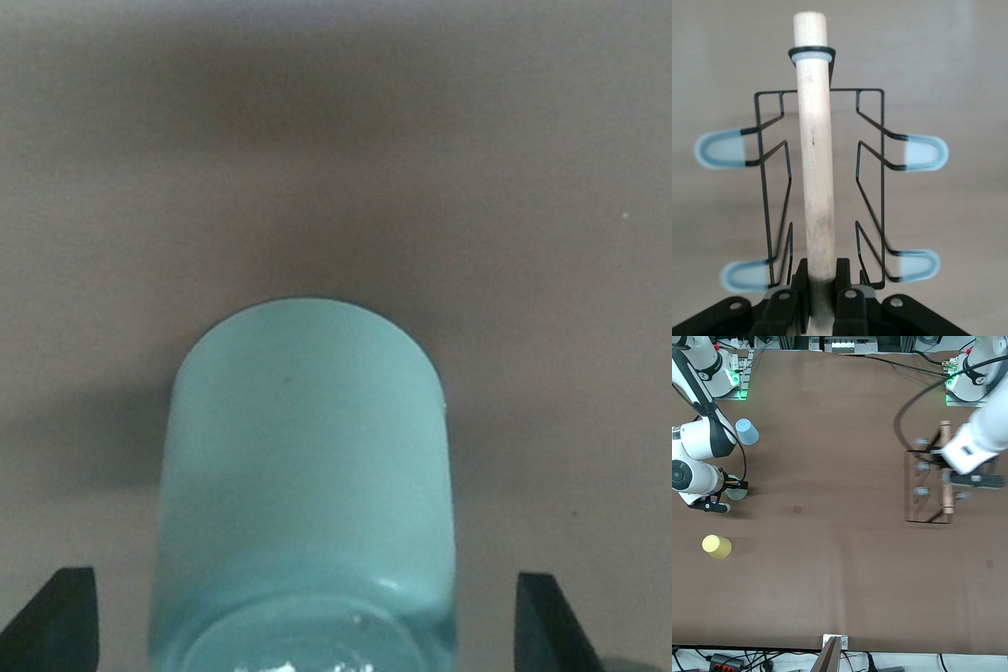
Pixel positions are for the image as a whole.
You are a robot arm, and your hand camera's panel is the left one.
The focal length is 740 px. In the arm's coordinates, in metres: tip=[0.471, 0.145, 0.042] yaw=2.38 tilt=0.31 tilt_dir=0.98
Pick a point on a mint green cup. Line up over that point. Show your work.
Mint green cup: at (305, 530)
Spot straight below the gripper: (314, 591)
Gap right in the picture ≈ -0.001 m
Gap up in the picture ≈ 0.038 m
Picture right, in the arm's axes = (cos(yaw), sin(yaw)) = (cos(2.38), sin(2.38)) = (-0.724, 0.690)
Picture up, in the arm's axes = (-sin(yaw), cos(yaw)) = (-0.690, -0.724)
Move = gap right × picture right + gap up × picture up = -0.001 × (-0.724, 0.690) + 0.038 × (-0.690, -0.724) = (-0.025, -0.028) m
Target = tip + move = (0.471, 0.145) + (-0.025, -0.028) = (0.446, 0.117) m
Length of the move = √((-0.025)² + (-0.028)²) = 0.038 m
Lined up before moving (within 0.02 m)? 0.038 ≥ 0.02, so no
